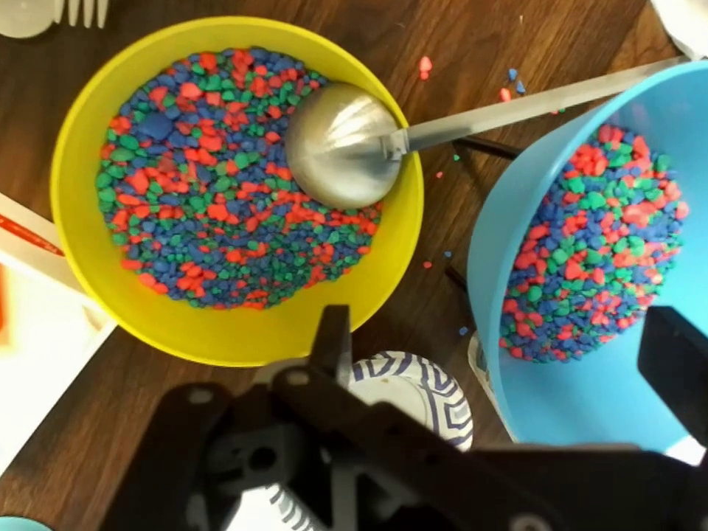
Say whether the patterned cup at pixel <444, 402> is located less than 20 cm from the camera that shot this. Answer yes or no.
no
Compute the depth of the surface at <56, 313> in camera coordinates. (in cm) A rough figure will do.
33 cm
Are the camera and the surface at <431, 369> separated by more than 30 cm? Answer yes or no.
yes
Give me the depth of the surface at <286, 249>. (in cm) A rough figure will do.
33 cm
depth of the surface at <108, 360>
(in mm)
353 mm
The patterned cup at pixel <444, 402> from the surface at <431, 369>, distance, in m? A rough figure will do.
0.03 m
